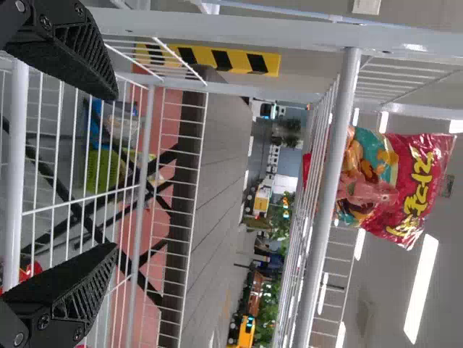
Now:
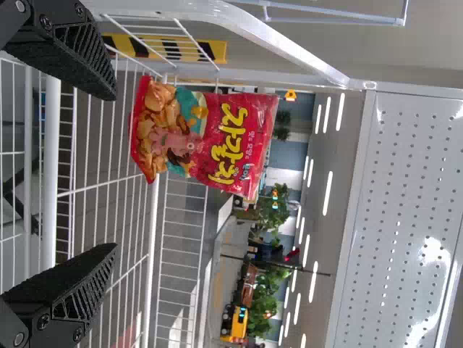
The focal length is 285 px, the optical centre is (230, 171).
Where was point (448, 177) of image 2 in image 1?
out of view
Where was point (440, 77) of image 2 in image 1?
[457, 89]
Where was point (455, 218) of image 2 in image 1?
out of view
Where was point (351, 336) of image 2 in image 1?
out of view
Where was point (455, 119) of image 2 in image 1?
out of view
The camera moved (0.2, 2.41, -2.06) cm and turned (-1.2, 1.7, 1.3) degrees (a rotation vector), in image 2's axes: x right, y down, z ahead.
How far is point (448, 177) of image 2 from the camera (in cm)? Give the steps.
Same point in image 1: out of view, so can't triangulate
Estimated depth ≈ 44.7 cm
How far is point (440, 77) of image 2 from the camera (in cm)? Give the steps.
Same point in image 1: (457, 89)
Lens distortion: small
Corrected for the turn = (457, 89) rotated by (1.2, -1.7, -1.3) degrees = (443, 79)
Shift in x = 443 - 440 = 3 px, too small to triangulate
Estimated depth ≈ 140.8 cm
